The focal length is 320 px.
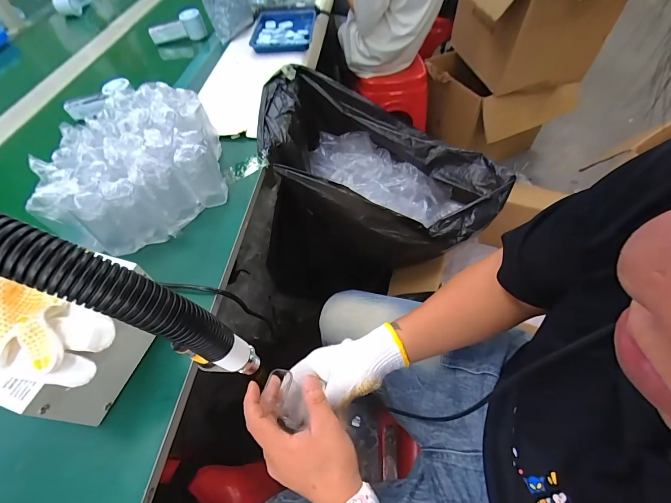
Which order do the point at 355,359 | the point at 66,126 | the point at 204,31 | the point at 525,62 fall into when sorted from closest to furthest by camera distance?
the point at 355,359
the point at 66,126
the point at 204,31
the point at 525,62

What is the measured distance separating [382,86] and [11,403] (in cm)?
135.8

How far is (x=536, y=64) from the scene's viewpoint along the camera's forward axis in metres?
1.179

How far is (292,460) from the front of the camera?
0.310 m

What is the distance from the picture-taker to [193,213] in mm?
529

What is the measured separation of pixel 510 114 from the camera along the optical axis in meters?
1.313

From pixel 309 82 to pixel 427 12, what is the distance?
0.696 m

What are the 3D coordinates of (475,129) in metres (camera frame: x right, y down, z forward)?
(0.623, -0.545, 1.408)

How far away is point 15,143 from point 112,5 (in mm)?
1526

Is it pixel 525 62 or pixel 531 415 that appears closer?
pixel 531 415

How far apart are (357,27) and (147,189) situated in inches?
45.42

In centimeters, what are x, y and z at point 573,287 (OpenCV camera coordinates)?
(20.5, 3.1, 27.3)

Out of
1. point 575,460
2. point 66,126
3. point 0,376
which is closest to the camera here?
point 575,460

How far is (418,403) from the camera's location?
0.473 m

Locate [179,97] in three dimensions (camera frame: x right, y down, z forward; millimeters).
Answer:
(-274, -271, 556)

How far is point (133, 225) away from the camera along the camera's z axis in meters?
0.472

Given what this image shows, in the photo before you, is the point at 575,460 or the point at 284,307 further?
the point at 284,307

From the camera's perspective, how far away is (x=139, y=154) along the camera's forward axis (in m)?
0.455

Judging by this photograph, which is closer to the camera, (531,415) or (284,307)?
(531,415)

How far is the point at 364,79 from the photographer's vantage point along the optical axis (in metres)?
1.308

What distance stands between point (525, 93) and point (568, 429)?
141.6 cm

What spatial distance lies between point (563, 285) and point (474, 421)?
0.225 meters

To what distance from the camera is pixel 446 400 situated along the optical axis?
455 millimetres
